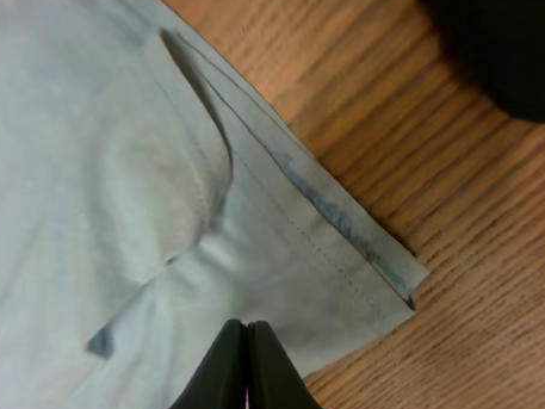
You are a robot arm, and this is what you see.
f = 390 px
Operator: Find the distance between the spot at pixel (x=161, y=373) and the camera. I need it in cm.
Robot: 17.2 cm.
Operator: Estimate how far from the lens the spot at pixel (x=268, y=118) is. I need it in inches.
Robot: 5.6 in.
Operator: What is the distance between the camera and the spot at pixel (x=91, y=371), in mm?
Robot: 177 mm.
